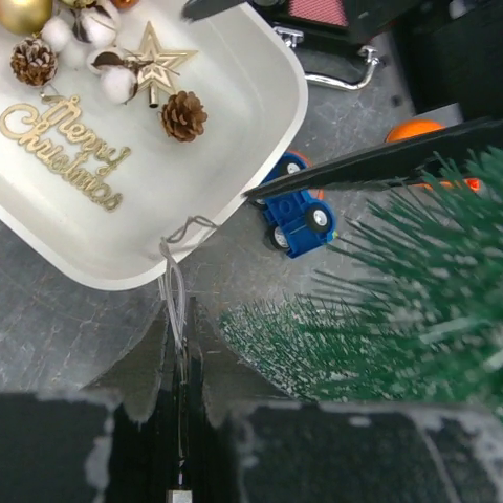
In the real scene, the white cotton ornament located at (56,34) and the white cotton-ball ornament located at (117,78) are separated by three inches, point to point.
